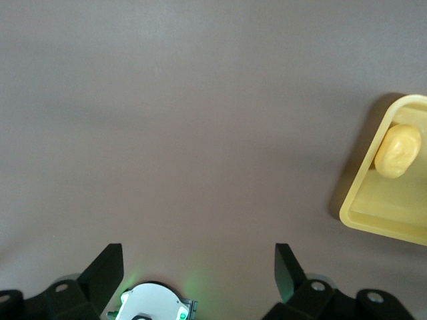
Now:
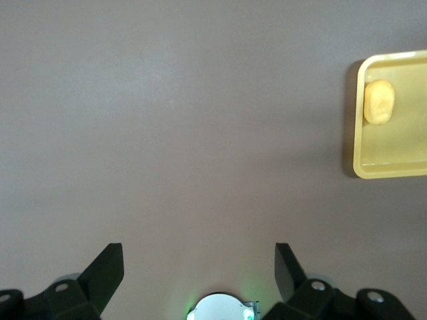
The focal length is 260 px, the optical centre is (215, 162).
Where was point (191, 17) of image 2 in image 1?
out of view
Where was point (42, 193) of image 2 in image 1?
out of view
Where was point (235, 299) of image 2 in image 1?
[174, 293]
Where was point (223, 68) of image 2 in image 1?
[230, 50]
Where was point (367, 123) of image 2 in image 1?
[373, 169]
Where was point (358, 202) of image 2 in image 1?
[331, 244]
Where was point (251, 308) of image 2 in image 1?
[187, 306]
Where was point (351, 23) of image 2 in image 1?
[406, 43]
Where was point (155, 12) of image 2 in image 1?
out of view
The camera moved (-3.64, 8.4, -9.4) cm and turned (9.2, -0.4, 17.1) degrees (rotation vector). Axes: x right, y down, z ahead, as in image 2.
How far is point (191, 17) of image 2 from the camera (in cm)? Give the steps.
Match in image 1: out of view, so can't triangulate
Depth ~ 53.7 cm
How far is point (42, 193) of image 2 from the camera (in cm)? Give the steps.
Match in image 1: out of view, so can't triangulate
Depth ~ 65.8 cm
